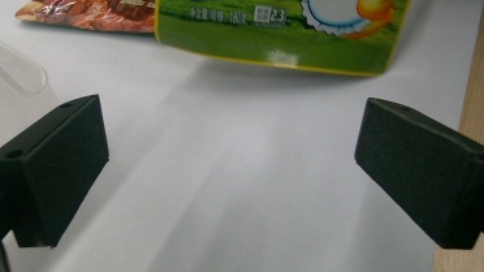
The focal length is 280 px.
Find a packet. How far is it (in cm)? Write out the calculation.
Position in the image: (302, 14)
Edge pixels: (158, 17), (403, 17)
Size in the image = 403 - 158 = 245 px
Actual size ~ 15.0 cm
Depth = focal length * actual size / size in the image = 280 * 15.0 / 245 = 17.1 cm
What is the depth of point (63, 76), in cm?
21.5
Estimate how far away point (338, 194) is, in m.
0.141
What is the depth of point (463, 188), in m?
0.064
